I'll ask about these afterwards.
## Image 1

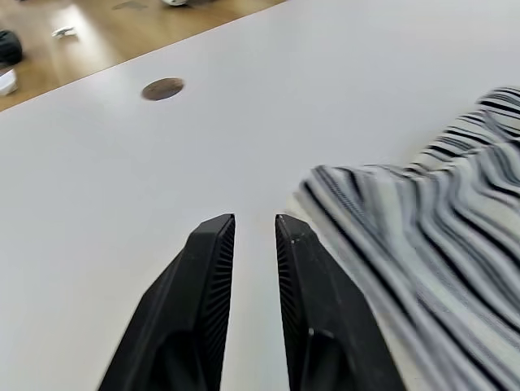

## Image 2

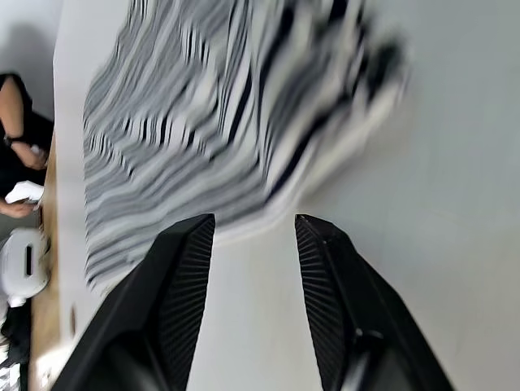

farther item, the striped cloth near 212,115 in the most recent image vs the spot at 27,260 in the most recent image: the spot at 27,260 in the most recent image
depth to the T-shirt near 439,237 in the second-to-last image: 13.1cm
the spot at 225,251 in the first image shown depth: 7.4cm
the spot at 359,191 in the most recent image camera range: 9.9cm
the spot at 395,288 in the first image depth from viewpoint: 12.1cm
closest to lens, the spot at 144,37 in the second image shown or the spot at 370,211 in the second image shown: the spot at 370,211 in the second image shown
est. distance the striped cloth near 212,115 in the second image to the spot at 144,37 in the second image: 17.2cm
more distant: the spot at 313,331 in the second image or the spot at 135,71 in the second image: the spot at 135,71 in the second image
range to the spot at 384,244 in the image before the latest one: 13.0cm
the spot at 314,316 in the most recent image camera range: 7.3cm
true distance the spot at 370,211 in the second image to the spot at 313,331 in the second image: 5.1cm
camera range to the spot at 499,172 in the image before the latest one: 15.4cm
